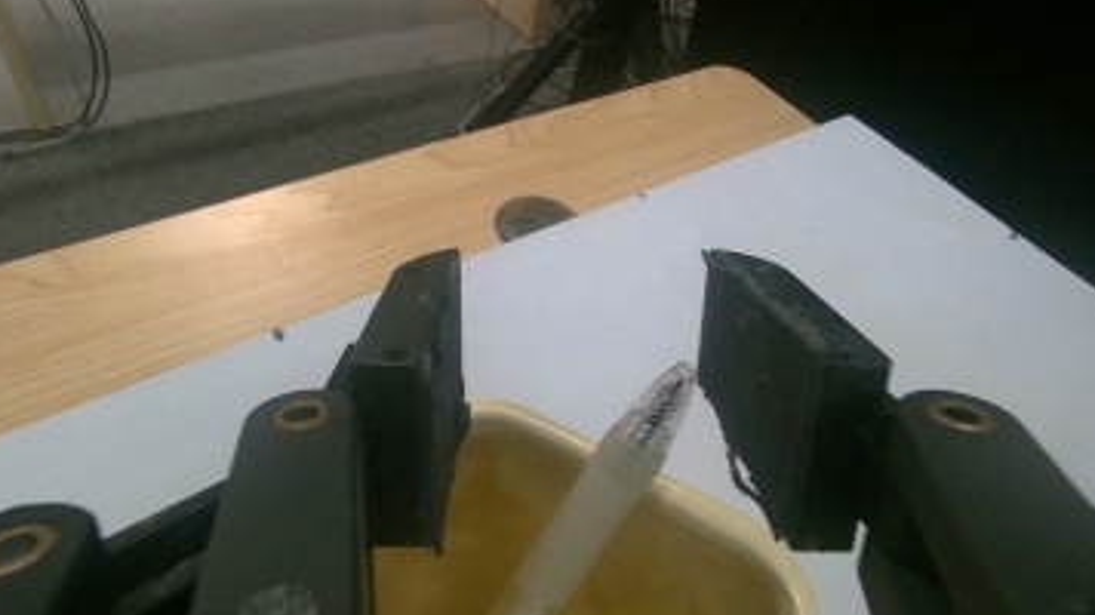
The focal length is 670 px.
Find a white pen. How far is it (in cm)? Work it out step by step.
Location: (622, 468)
Opposite edges: (563, 500), (611, 533)
Size in the image = sqrt((611 - 563)^2 + (533 - 500)^2) = 58 px
True size ≈ 1.1 cm
Distance = focal length * true size / size in the image = 670 * 1.1 / 58 = 12.7 cm
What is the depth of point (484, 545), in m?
0.17
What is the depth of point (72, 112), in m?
1.32
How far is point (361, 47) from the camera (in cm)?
165.0
